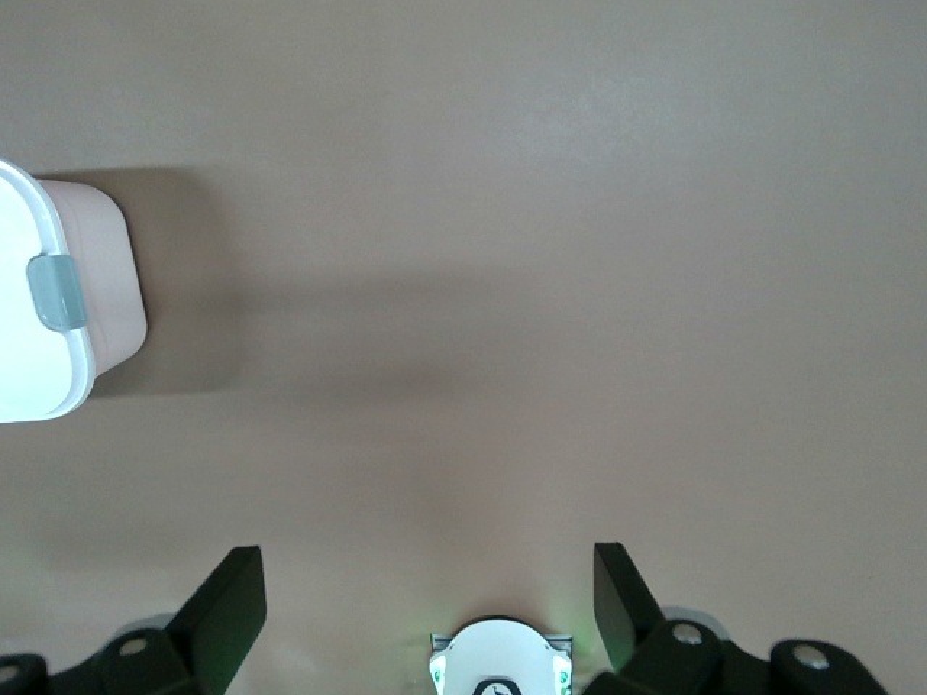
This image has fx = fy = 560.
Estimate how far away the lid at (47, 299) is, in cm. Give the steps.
Actual span ≈ 20.4 cm
Edges: (47, 194), (47, 419)
Span in the image = 419 − 194 = 225 px
Distance from the camera = focal length × actual span / span in the image = 560 × 20.4 / 225 = 50.8 cm
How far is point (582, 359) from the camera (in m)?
0.626
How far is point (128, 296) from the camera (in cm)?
59.1
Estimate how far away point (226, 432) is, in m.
0.679
